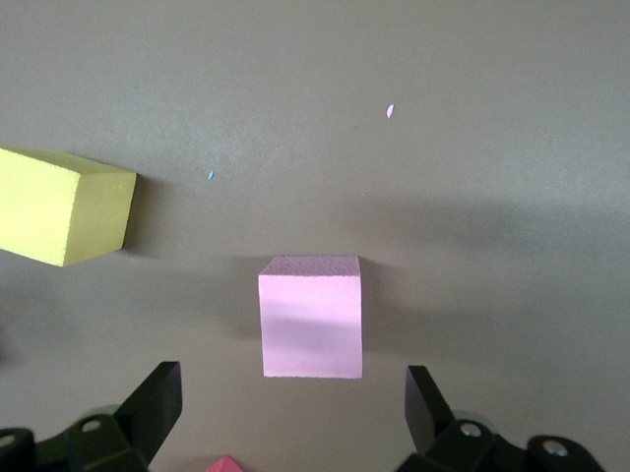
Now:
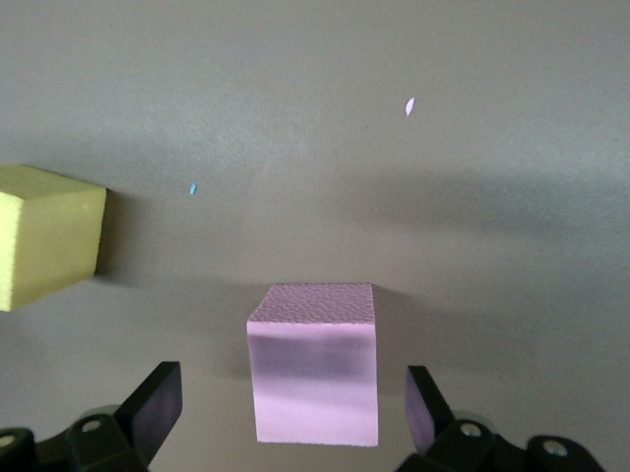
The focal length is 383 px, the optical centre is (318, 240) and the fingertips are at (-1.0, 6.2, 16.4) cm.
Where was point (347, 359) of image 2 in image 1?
[337, 306]
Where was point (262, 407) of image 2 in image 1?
[268, 346]
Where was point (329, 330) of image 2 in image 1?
[324, 281]
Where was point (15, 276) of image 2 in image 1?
[68, 238]
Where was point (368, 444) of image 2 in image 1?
[354, 377]
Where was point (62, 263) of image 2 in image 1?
[100, 232]
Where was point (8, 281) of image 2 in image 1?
[64, 241]
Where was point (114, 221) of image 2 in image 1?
[141, 202]
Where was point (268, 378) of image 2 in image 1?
[274, 321]
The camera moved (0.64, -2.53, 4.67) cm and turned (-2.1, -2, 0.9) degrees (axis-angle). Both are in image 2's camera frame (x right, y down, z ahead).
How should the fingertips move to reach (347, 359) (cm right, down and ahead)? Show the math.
Same point in image 1: (337, 306)
Lens distortion: small
Corrected for the turn = (337, 306) rotated by (2.1, 2, -0.9) degrees = (351, 291)
Parallax in y = 291 − 359 = -68 px
Pixels from centre = 291 − 240 = 51 px
Depth = (focal length × move down − pixels from centre × move ahead) ÷ parallax = (383 × (-2.53) − 51 × 4.67) ÷ (-68) = (-968.99 − 238.17) ÷ (-68) = -1207.16 ÷ (-68) = 17.8 cm
Right of the camera = (x − centre x) × depth ÷ focal length = (347 − 318) × 17.8 ÷ 383 = 1.3 cm
Down from the camera = (y − centre y) × depth ÷ focal length = (359 − 240) × 17.8 ÷ 383 = 5.5 cm
Offset = (right, down, depth) − fingertips = (1.3, 5.5, 17.8) − (-1.0, 6.2, 16.4) = (2.3, -0.7, 1.4) cm
Between the fingers? maybe
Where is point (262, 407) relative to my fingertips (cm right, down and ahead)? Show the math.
Same point in image 1: (268, 346)
Lens distortion: small
Corrected for the turn = (268, 346) rotated by (2.1, 2, -0.9) degrees = (283, 331)
Parallax in y = 331 − 407 = -76 px
Pixels from centre = 331 − 240 = 91 px
Depth = (focal length × move down − pixels from centre × move ahead) ÷ parallax = (383 × (-2.53) − 91 × 4.67) ÷ (-76) = (-968.99 − 424.97) ÷ (-76) = -1393.96 ÷ (-76) = 18.3 cm
Right of the camera = (x − centre x) × depth ÷ focal length = (262 − 318) × 18.3 ÷ 383 = -2.7 cm
Down from the camera = (y − centre y) × depth ÷ focal length = (407 − 240) × 18.3 ÷ 383 = 8.0 cm
Offset = (right, down, depth) − fingertips = (-2.7, 8.0, 18.3) − (-1.0, 6.2, 16.4) = (-1.7, 1.8, 1.9) cm
Between the fingers? no
